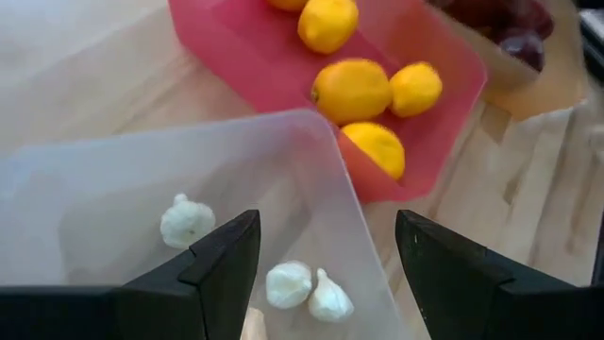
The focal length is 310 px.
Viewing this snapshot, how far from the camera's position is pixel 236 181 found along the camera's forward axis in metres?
0.244

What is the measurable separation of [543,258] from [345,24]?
339 mm

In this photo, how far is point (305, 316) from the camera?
0.233m

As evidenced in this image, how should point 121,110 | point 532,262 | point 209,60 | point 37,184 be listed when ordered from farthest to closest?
point 532,262 > point 209,60 > point 121,110 > point 37,184

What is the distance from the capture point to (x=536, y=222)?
360 millimetres

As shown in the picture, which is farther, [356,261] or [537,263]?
[537,263]

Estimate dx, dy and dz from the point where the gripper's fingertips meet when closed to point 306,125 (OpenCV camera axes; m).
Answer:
(-0.009, -0.052, 0.106)

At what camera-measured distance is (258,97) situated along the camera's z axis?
24.8 centimetres

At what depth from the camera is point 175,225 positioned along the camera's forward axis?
7.79 inches

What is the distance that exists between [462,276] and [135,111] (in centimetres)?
24.2

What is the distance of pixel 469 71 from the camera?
0.306m

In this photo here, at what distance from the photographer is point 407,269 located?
0.097 meters

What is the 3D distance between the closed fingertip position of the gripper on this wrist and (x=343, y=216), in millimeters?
130

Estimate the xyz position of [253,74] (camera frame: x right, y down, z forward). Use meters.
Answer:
(-0.038, -0.073, 0.226)

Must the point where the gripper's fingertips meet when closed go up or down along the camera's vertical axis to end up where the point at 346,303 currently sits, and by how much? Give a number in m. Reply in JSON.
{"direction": "down", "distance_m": 0.076}

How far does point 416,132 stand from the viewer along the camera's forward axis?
12.54 inches

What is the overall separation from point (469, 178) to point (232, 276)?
1.098 ft

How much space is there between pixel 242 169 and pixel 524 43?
1.148ft

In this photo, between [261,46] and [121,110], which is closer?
[121,110]

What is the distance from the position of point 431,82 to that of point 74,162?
30.3cm

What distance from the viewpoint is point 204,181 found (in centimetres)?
23.5

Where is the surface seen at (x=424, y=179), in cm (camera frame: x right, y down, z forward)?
(9.5, 0.6, 24.1)

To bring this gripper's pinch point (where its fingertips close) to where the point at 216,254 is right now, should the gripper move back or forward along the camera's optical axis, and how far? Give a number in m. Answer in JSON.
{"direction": "back", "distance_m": 0.038}

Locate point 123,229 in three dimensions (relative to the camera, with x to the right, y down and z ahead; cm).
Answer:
(-12.3, 3.8, 20.6)

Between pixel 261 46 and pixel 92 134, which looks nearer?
pixel 92 134

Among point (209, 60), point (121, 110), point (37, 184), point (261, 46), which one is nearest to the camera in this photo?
point (37, 184)

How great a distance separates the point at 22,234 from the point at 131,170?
0.071 m
